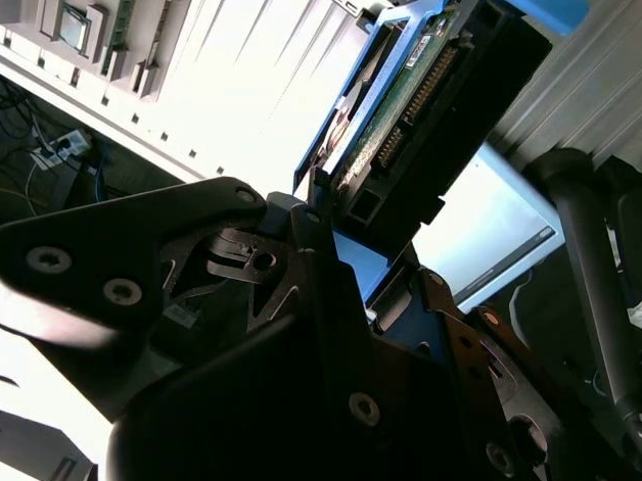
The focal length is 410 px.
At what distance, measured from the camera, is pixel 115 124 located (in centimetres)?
50.3

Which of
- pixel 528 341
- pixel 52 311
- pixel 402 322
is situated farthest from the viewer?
pixel 528 341

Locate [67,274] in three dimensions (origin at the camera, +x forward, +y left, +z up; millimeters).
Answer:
(67, 42, -6)

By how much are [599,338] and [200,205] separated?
0.46 meters

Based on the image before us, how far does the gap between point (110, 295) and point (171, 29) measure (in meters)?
0.45

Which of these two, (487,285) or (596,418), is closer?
(487,285)

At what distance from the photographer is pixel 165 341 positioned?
1.84m

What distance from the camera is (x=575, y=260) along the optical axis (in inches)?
17.22

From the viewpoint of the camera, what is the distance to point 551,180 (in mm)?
470

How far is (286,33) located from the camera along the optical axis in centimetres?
43.1

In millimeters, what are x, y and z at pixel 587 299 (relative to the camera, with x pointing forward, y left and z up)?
(421, -280, -62)

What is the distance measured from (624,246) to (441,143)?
689mm

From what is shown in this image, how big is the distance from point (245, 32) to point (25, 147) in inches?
54.71

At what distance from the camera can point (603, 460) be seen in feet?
0.29

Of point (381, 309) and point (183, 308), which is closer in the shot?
point (381, 309)

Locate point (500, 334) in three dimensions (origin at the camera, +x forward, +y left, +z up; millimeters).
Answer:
(119, -53, -28)

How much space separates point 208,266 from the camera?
0.363 ft

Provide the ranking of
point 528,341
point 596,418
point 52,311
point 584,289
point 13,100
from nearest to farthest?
point 52,311, point 584,289, point 13,100, point 528,341, point 596,418

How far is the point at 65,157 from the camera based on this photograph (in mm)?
1412

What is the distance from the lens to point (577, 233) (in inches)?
17.03

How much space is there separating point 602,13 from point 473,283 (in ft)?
1.07

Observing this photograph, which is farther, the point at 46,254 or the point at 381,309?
the point at 381,309
